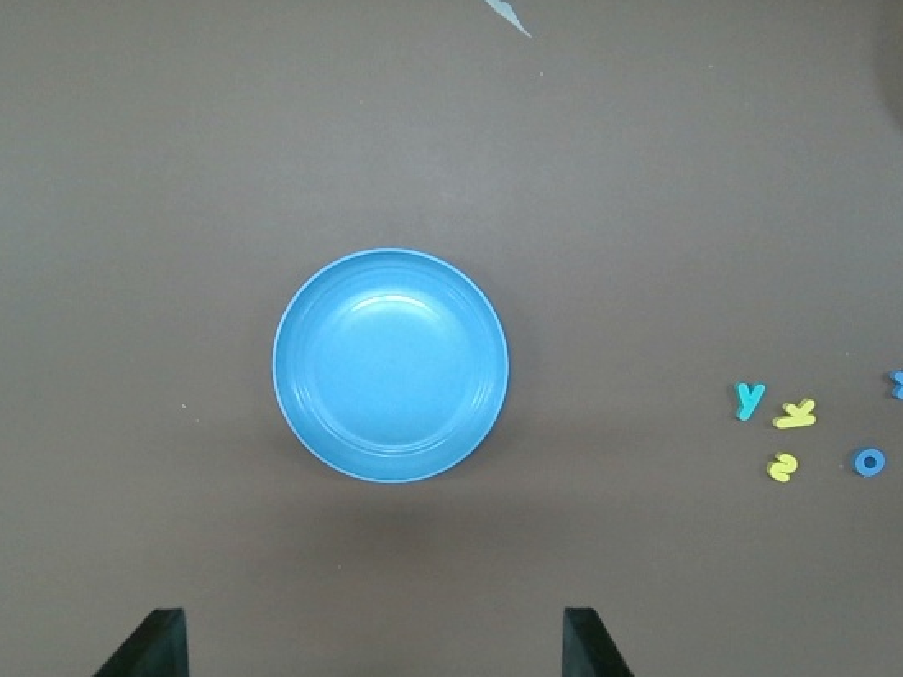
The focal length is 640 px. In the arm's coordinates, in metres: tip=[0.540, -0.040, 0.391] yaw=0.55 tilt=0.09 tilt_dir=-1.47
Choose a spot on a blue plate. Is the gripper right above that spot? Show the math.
Blue plate: at (388, 345)
Going straight down, the gripper lands at: (423, 377)
Error right in the picture ≈ -0.030 m
Error up in the picture ≈ 0.028 m
Picture right, in the arm's axes = (cos(yaw), sin(yaw)) = (cos(0.55), sin(0.55)) = (0.853, 0.523)
Picture up, in the arm's axes = (-sin(yaw), cos(yaw)) = (-0.523, 0.853)
Move = error right * picture right + error up * picture up = -0.030 * (0.853, 0.523) + 0.028 * (-0.523, 0.853) = (-0.040, 0.008) m
Target = tip + move = (0.540, -0.040) + (-0.040, 0.008) = (0.500, -0.032) m
Length of the move = sqrt((-0.040)^2 + 0.008^2) = 0.041 m
Lined up (within 0.02 m)? 0.041 >= 0.02, so no
